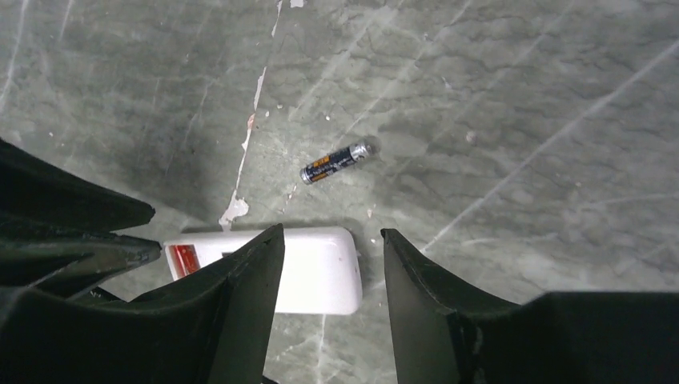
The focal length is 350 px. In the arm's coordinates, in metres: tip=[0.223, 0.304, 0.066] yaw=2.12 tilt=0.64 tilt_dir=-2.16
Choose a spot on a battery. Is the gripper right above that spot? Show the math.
Battery: pixel (350, 155)
Spot straight below the gripper: (364, 196)
Gap right in the picture ≈ -0.005 m
Gap up in the picture ≈ 0.026 m
Picture right, in the arm's axes = (cos(yaw), sin(yaw)) = (cos(2.12), sin(2.12)) = (-0.522, 0.853)
Picture up, in the arm's axes = (-sin(yaw), cos(yaw)) = (-0.853, -0.522)
Move = gap right · picture right + gap up · picture up = -0.005 · (-0.522, 0.853) + 0.026 · (-0.853, -0.522) = (-0.020, -0.018) m
Target = tip + move = (0.223, 0.304) + (-0.020, -0.018) = (0.203, 0.286) m
Length of the move = √((-0.020)² + (-0.018)²) = 0.027 m
Lined up (within 0.02 m)? 0.027 ≥ 0.02, so no
